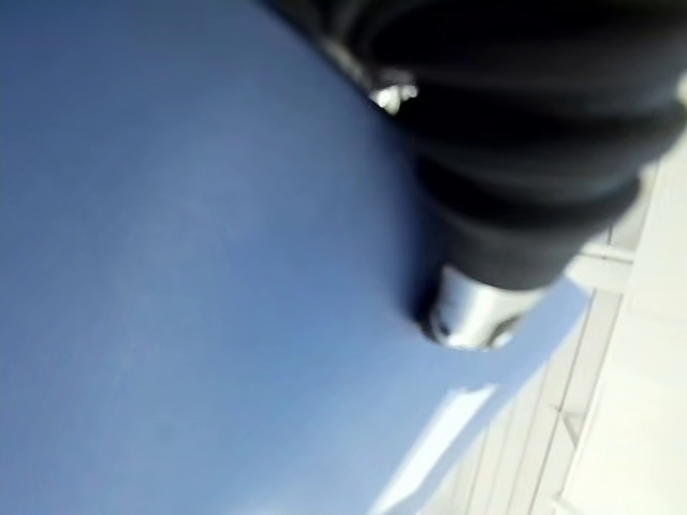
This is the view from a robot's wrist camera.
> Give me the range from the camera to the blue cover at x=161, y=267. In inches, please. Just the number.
2.5
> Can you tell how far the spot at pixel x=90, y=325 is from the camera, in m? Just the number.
0.061
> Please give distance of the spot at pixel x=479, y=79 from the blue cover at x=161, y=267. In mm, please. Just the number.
62
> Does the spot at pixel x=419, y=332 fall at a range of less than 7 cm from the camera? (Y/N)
N
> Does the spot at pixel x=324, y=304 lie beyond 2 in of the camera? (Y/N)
Y
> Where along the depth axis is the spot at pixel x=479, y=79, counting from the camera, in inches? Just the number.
1.8
